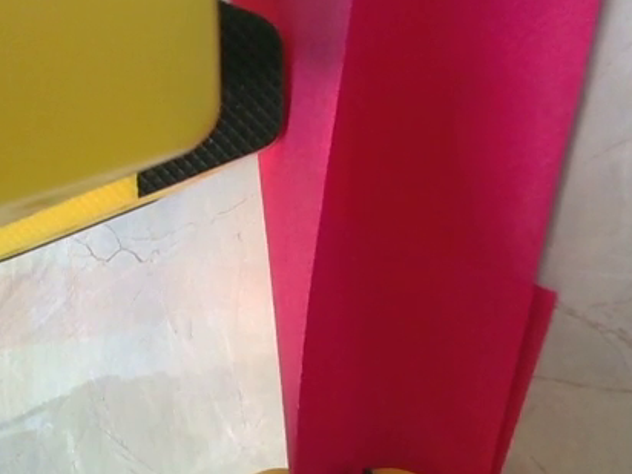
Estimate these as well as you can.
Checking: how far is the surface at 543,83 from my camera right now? 73 mm
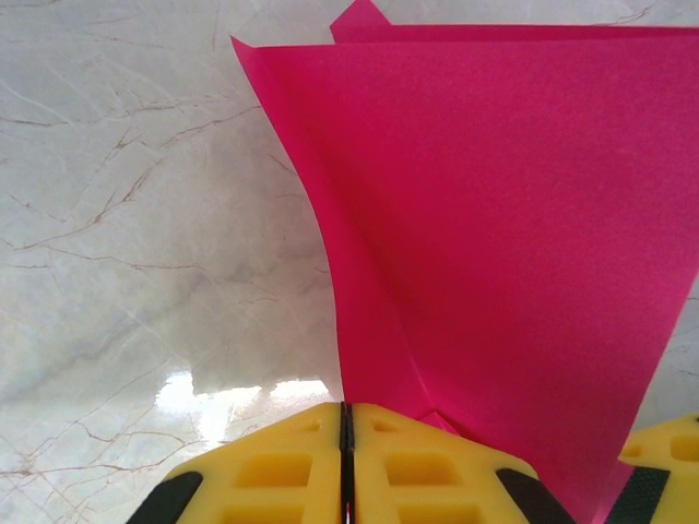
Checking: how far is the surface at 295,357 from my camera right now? 117 mm
